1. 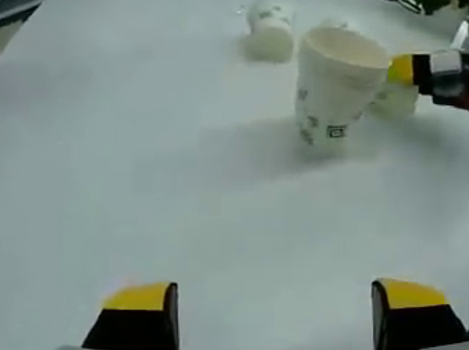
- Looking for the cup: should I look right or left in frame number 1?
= right
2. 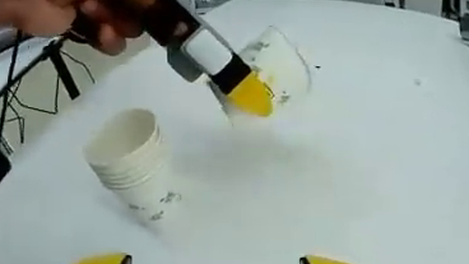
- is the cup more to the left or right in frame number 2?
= left
